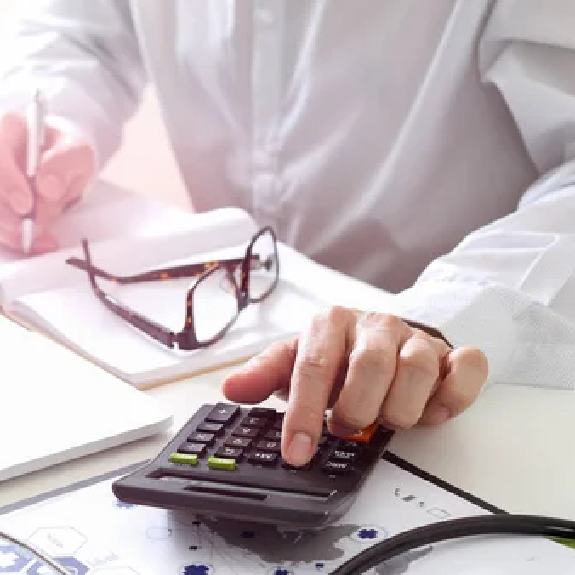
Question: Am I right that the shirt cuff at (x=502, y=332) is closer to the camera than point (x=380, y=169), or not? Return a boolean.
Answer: true

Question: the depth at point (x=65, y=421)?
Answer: 107.6 cm

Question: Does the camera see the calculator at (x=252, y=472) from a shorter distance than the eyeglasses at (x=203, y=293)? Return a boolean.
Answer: true

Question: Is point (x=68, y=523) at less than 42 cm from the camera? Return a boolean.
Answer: false

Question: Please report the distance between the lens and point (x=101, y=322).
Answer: 121.4 cm

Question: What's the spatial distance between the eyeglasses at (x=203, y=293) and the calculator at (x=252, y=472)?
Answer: 29.7 cm

